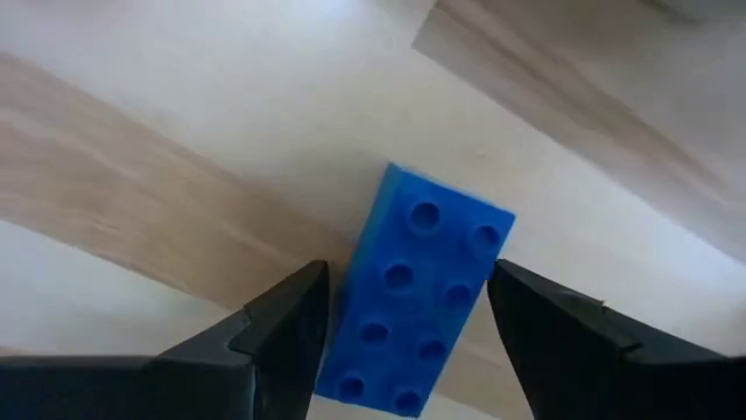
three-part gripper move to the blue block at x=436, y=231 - Right: 0.4 centimetres, up: 1.8 centimetres, back: 1.0 centimetres.
